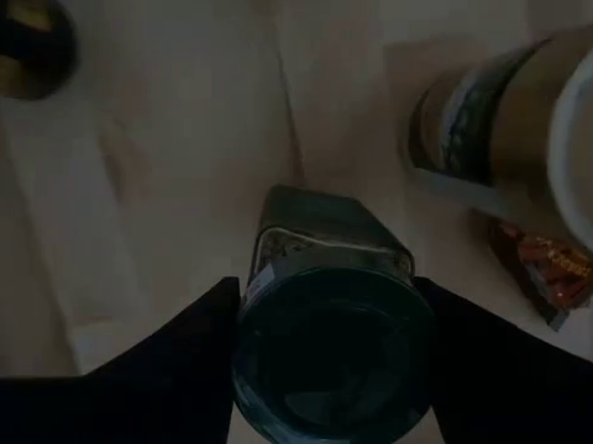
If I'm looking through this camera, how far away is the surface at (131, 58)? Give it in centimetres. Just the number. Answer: 18.0
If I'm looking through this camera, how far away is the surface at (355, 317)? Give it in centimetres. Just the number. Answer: 8.1
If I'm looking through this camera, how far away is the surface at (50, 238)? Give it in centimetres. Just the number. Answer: 19.7
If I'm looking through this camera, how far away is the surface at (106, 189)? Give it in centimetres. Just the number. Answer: 19.3
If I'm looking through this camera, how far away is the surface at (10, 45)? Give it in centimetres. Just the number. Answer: 13.9
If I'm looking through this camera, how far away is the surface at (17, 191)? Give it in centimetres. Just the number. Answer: 19.1
